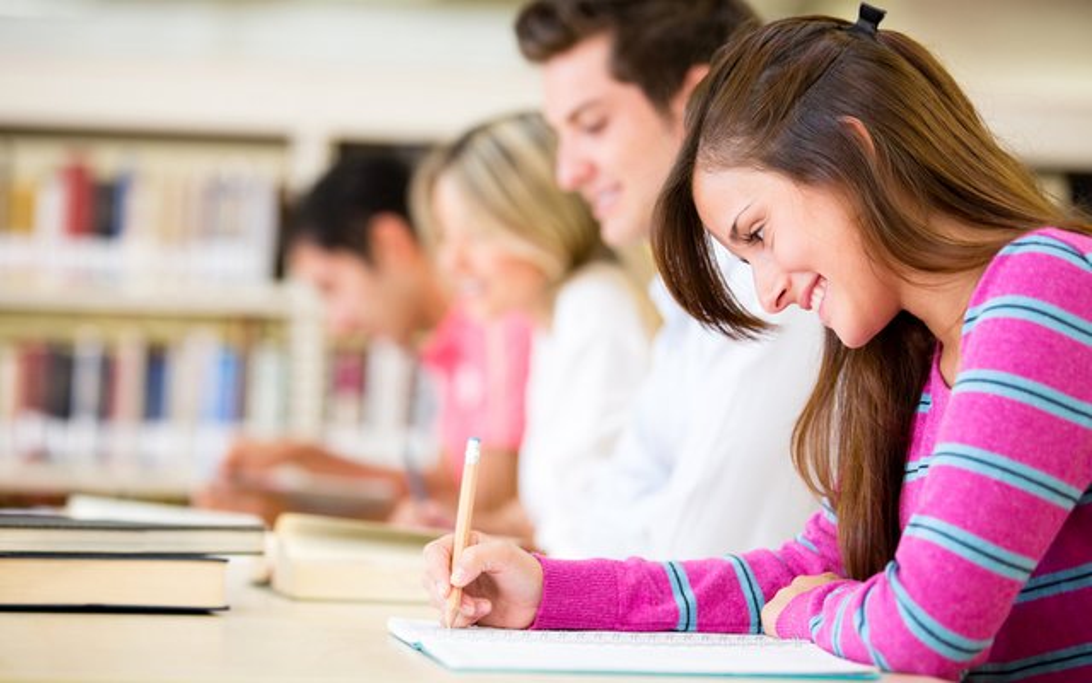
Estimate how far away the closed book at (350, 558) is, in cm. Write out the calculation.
Edges: (265, 553), (423, 570)
True span ≈ 12.0 cm
Span in pixels = √((423 − 265)² + (570 − 553)²) = 159 px
Focal length ≈ 2470 px
Distance = focal length × true span / span in pixels = 2470 × 12.0 / 159 = 186.4 cm
